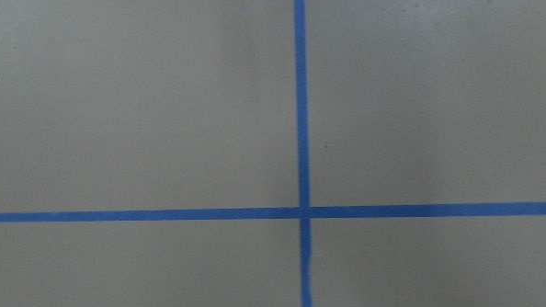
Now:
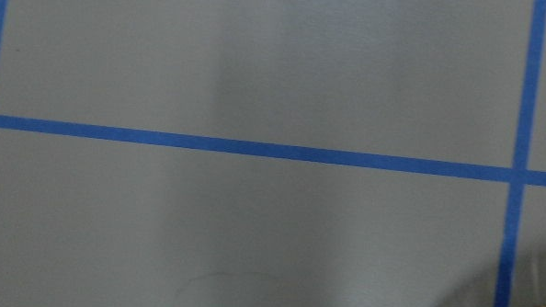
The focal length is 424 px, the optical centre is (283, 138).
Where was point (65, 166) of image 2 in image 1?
[390, 245]
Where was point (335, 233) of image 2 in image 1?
out of view
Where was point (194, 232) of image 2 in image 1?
[535, 294]
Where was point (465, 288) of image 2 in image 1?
out of view
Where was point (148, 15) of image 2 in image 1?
[447, 95]
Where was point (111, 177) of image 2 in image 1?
[438, 251]
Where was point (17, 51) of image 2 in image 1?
[324, 146]
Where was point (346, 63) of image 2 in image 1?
out of view
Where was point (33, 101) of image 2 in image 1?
[348, 189]
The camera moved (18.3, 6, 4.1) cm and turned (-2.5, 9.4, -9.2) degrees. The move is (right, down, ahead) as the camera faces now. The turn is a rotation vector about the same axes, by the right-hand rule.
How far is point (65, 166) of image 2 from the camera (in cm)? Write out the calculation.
Same point in image 1: (390, 245)
Lens distortion: small
With the camera's turn undone = (390, 245) rotated by (2.5, -9.4, 9.2) degrees = (302, 233)
Parallax in x = 302 - 65 = 237 px
Pixels from centre = 302 - 283 = 19 px
Depth = (focal length * move right - pixels from centre * move ahead) / parallax = (424 * 18.3 - 19 * 4.1) / 237 = (7759.2 - 77.9) / 237 = 7681.3 / 237 = 32.4 cm
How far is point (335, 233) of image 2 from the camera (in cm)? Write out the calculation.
Same point in image 1: out of view, so can't triangulate
Depth by eye: about 30.4 cm
